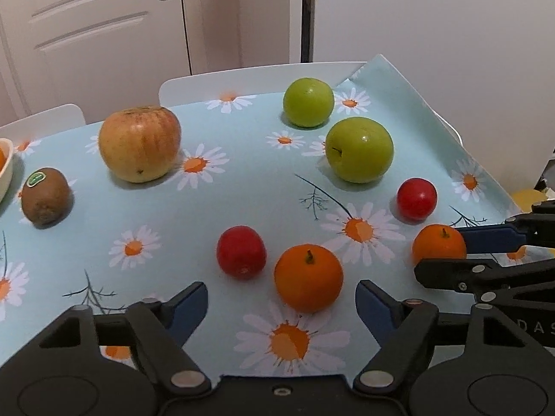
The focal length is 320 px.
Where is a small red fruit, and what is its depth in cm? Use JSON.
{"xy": [240, 253], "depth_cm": 18.7}
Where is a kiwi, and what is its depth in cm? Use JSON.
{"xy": [47, 195], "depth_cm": 21.4}
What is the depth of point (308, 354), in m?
0.164
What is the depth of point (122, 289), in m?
0.190
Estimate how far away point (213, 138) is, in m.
0.316
